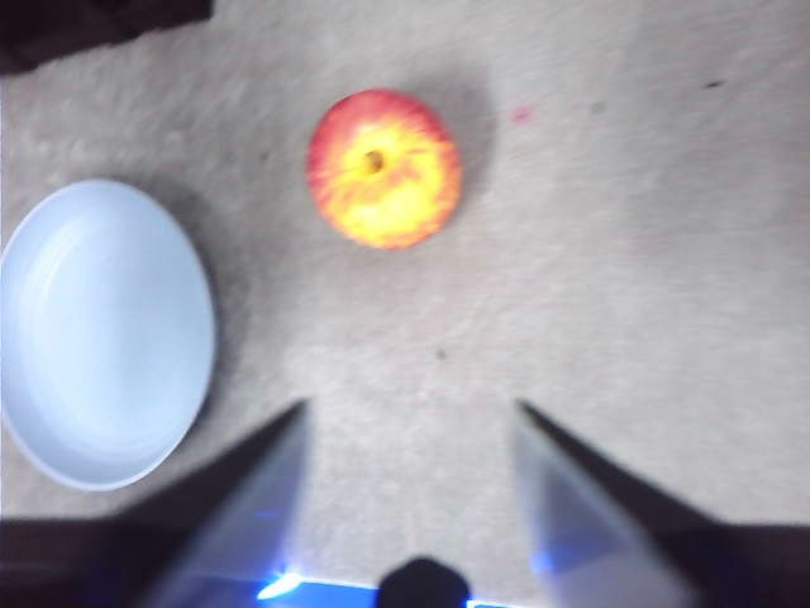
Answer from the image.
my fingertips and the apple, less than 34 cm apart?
yes
